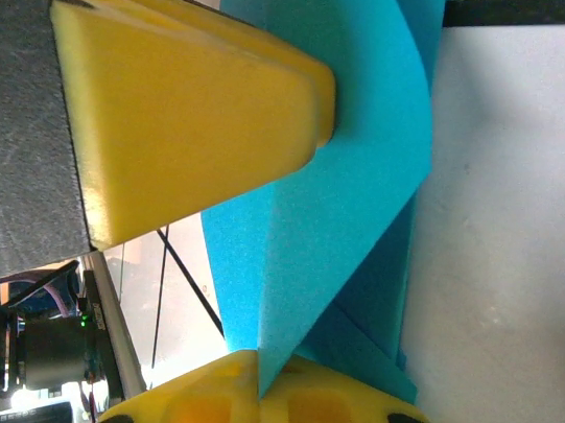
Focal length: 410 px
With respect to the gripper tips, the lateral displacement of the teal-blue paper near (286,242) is 0.6cm right.
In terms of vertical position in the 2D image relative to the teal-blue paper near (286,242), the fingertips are further down.
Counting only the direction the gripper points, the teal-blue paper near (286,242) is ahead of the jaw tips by 0.8cm.
